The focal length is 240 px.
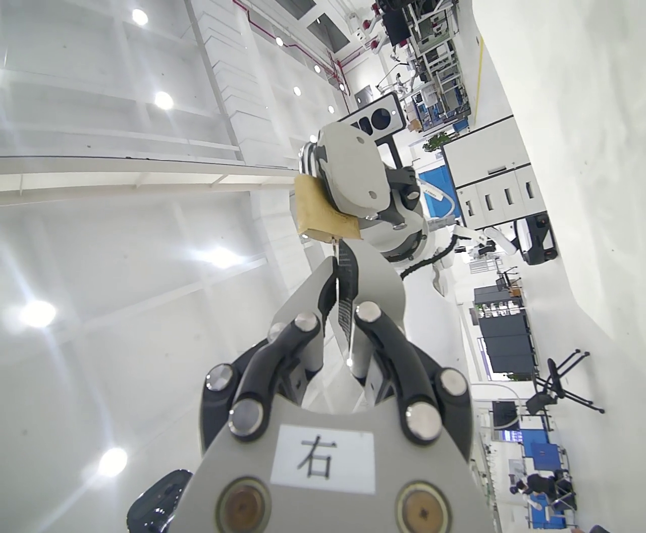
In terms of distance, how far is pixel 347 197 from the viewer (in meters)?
0.125

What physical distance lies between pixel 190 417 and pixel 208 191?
2.871 meters

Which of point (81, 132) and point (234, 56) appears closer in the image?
point (81, 132)

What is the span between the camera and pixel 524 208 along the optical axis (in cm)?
162.9

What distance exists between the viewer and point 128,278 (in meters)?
2.648

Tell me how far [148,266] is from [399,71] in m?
6.407

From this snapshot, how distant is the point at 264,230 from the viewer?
13.076 feet

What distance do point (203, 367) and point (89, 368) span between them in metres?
1.185

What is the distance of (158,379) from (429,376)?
11.559ft

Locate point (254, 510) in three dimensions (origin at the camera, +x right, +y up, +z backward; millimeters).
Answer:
(-13, -50, -43)

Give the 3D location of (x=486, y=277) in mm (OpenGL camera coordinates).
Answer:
(2915, -432, -4206)

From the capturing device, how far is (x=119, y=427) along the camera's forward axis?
2.293 metres

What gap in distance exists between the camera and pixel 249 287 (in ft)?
12.239

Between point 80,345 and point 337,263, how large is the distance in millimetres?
3325

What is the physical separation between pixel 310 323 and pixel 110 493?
12.125 feet

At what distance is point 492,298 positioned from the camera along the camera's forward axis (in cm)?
413.4

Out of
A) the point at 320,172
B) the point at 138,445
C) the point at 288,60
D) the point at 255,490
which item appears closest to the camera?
the point at 255,490

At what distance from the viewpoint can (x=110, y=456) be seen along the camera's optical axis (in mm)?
2153

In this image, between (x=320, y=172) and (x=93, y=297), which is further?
(x=93, y=297)

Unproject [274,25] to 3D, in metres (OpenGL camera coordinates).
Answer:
(-1.018, 4.841, -4.879)

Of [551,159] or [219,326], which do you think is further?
[219,326]

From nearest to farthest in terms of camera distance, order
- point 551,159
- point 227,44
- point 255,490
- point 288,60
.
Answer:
1. point 255,490
2. point 551,159
3. point 227,44
4. point 288,60

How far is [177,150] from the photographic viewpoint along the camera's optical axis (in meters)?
3.252
